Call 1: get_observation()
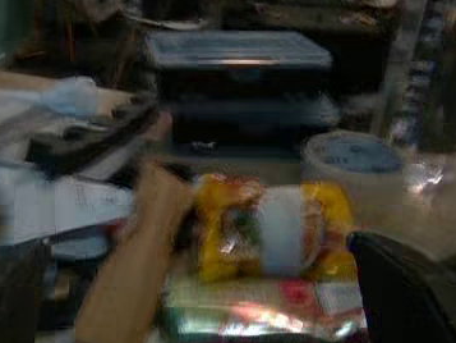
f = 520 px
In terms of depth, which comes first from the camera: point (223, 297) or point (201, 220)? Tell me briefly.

That would be point (223, 297).

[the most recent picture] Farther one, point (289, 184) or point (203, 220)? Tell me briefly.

Point (289, 184) is deeper.

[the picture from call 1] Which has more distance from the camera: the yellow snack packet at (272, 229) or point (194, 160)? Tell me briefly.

Farther: point (194, 160)

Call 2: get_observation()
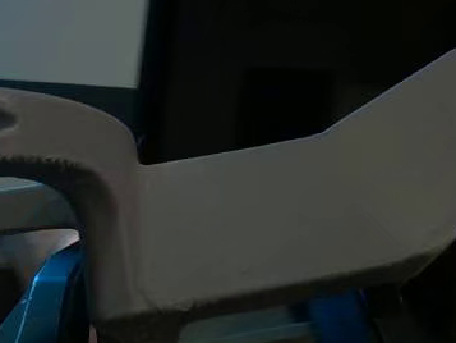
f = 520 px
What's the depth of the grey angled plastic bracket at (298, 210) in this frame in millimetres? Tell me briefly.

Maybe 76 millimeters.

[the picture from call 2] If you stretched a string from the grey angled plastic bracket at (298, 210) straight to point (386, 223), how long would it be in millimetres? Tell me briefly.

Roughly 12 millimeters in a straight line.

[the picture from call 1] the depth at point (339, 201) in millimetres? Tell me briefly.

Somewhere near 367 millimeters.

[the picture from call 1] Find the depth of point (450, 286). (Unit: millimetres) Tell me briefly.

That's 86 millimeters.

